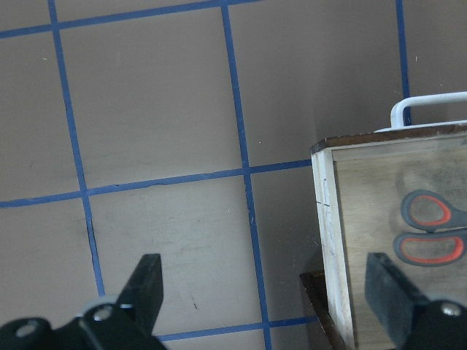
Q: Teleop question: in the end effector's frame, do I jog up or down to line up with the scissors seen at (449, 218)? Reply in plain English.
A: For pointing at the scissors seen at (449, 218), the required vertical shift in the end effector's frame is down.
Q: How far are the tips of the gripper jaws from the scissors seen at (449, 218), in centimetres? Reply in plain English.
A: Right now, the scissors seen at (449, 218) are 31.9 cm from the gripper tips.
